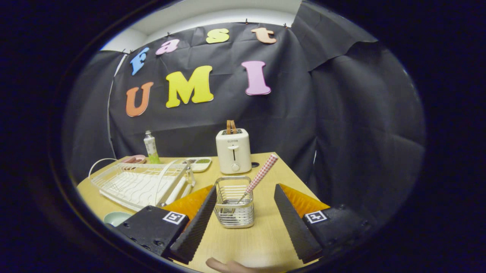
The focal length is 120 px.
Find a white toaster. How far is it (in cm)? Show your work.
Position in the image: (233, 142)
Opposite edges: (217, 153), (249, 149)
Size in the image = √((249 - 217)² + (153 - 149)²) = 32 px
True size ≈ 11.7 cm
Distance = focal length × true size / size in the image = 120 × 11.7 / 32 = 43.9 cm
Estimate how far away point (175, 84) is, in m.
0.66
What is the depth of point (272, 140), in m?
0.79
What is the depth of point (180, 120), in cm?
70.6
